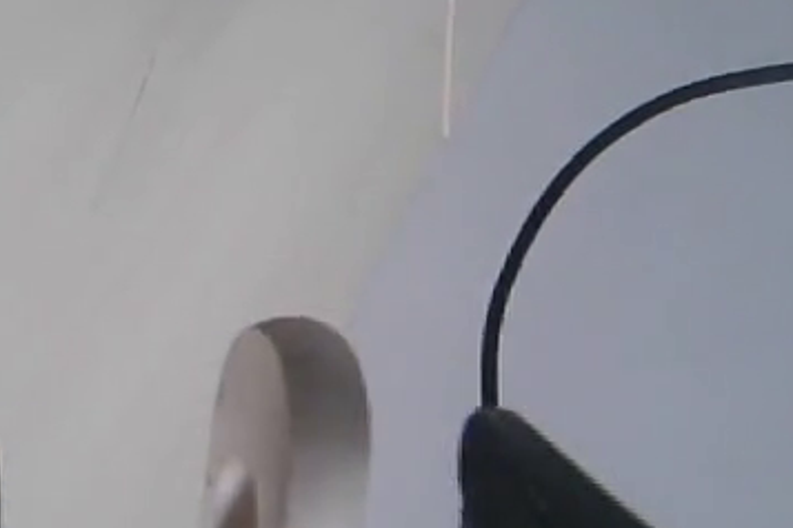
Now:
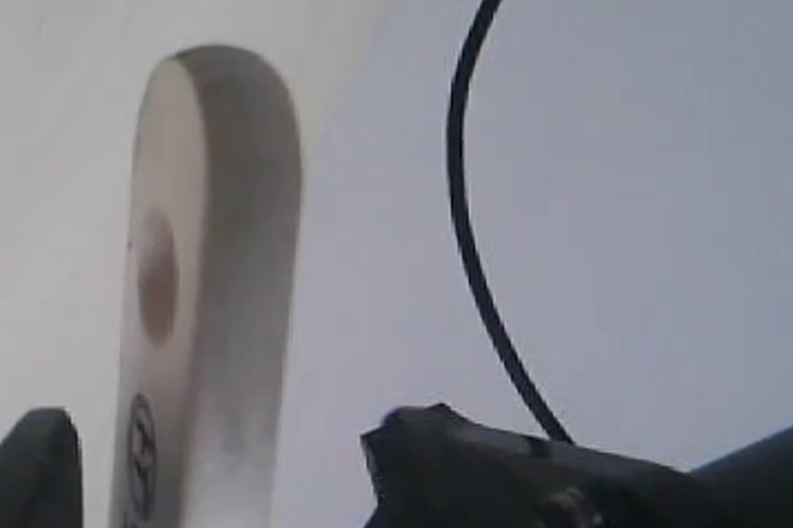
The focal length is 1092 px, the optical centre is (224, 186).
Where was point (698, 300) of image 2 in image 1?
[722, 511]
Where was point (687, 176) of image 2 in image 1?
[710, 381]
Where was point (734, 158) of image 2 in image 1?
[757, 366]
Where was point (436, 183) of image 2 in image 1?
[459, 372]
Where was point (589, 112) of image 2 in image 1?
[612, 310]
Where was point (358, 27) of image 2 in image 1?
[387, 214]
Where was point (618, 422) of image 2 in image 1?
out of view
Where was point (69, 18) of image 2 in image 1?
[119, 206]
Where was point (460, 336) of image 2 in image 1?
hidden
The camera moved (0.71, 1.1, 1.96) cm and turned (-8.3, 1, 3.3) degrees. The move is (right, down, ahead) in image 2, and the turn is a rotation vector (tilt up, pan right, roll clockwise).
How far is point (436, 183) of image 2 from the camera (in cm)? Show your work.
In image 1: (459, 372)
Lens distortion: small
With the camera's turn undone = (459, 372) rotated by (8.3, -1, -3.3) degrees = (442, 199)
Shift in y = 199 − 183 = 16 px
Pixels from centre = 199 − 186 = 13 px
Depth = (focal length × move down − pixels from centre × move ahead) ÷ shift = (1092 × 1.1 − 13 × 1.96) ÷ 16 = (1201.2 − 25.48) ÷ 16 = 1175.72 ÷ 16 = 73.5 cm
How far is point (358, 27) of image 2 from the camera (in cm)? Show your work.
In image 1: (387, 214)
Lens distortion: small
With the camera's turn undone = (387, 214) rotated by (8.3, -1, -3.3) degrees = (365, 46)
Shift in y = 46 − 27 = 19 px
Pixels from centre = 46 − 186 = -140 px
Depth = (focal length × move down − pixels from centre × move ahead) ÷ shift = (1092 × 1.1 − (-140) × 1.96) ÷ 19 = (1201.2 − (-274.4)) ÷ 19 = 1475.6 ÷ 19 = 77.7 cm
